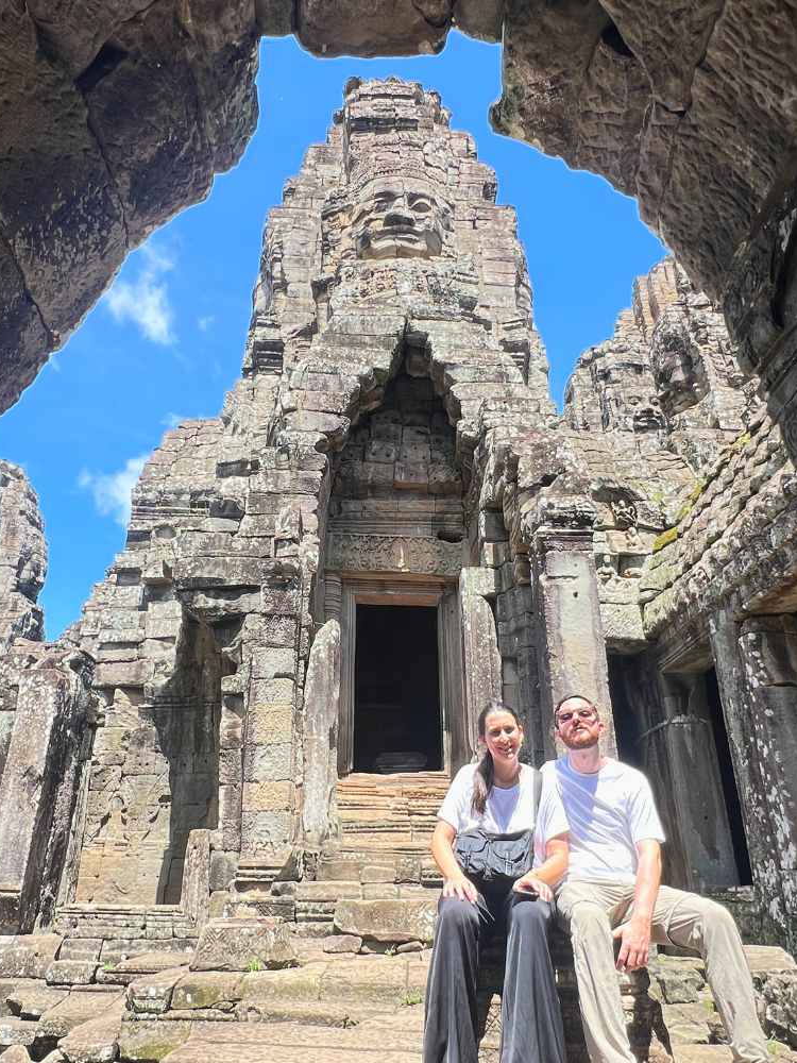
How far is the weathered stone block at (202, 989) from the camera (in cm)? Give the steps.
Opposite edges: (173, 990), (241, 990)
True size ≈ 37.7 cm
Apparent size = 241 − 173 = 68 px
Focal length ≈ 770 px
Depth = focal length × true size / apparent size = 770 × 37.7 / 68 = 426.9 cm
